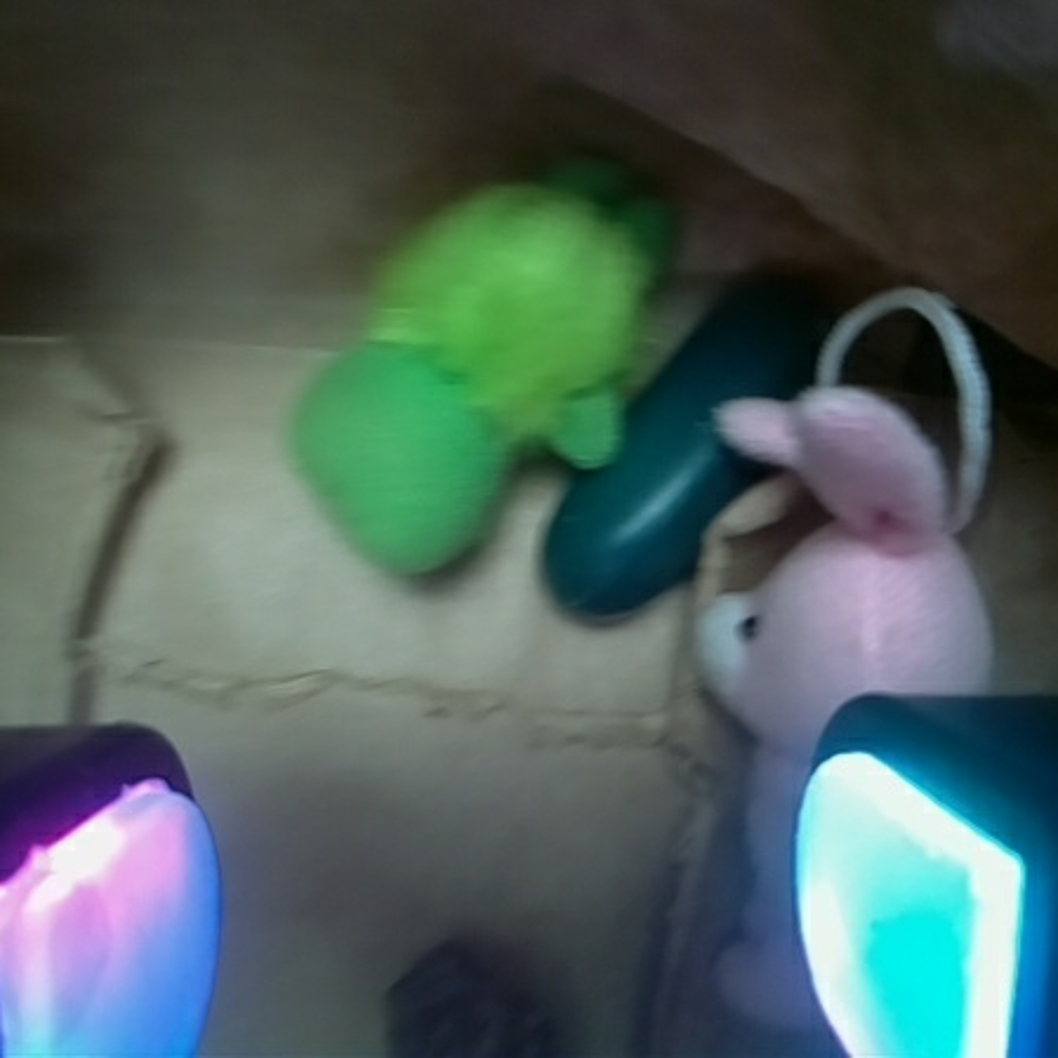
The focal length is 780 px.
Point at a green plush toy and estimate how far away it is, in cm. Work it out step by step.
Position in the image: (491, 361)
Endpoints: (416, 234), (554, 451)
Size in the image = sqrt((554 - 416)^2 + (451 - 234)^2) = 257 px
Actual size: about 3.9 cm
Distance from the camera = focal length * actual size / size in the image = 780 * 3.9 / 257 = 11.8 cm
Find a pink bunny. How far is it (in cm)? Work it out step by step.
Position in the image: (873, 609)
Endpoints: (705, 660), (990, 654)
Size in the image = sqrt((990 - 705)^2 + (660 - 654)^2) = 285 px
Actual size: about 3.8 cm
Distance from the camera = focal length * actual size / size in the image = 780 * 3.8 / 285 = 10.4 cm
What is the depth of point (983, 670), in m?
0.100
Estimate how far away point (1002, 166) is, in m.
0.078
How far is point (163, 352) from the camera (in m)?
0.143
